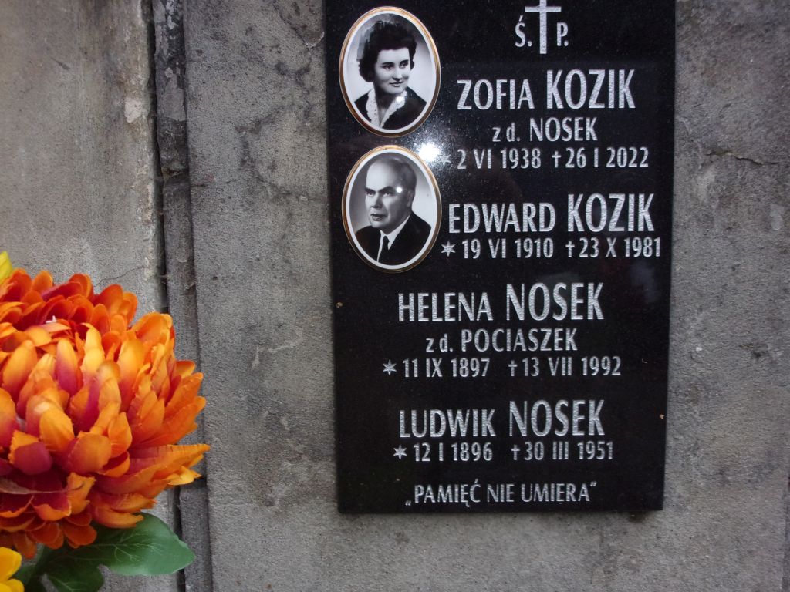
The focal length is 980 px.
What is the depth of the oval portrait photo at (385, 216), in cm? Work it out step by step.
Edges: (390, 145), (390, 271)
Actual size ≈ 10.0 cm
Size in the image = 271 - 145 = 126 px
Depth = focal length * actual size / size in the image = 980 * 10.0 / 126 = 77.8 cm
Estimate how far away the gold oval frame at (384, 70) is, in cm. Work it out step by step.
Edges: (389, 6), (389, 135)
Actual size ≈ 10.1 cm
Size in the image = 135 - 6 = 129 px
Depth = focal length * actual size / size in the image = 980 * 10.1 / 129 = 76.7 cm
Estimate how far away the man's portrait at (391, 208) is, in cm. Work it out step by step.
Edges: (391, 145), (391, 271)
Actual size ≈ 10.0 cm
Size in the image = 271 - 145 = 126 px
Depth = focal length * actual size / size in the image = 980 * 10.0 / 126 = 77.8 cm
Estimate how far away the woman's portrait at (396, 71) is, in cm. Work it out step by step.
Edges: (389, 6), (389, 135)
Actual size ≈ 10.1 cm
Size in the image = 135 - 6 = 129 px
Depth = focal length * actual size / size in the image = 980 * 10.1 / 129 = 76.7 cm
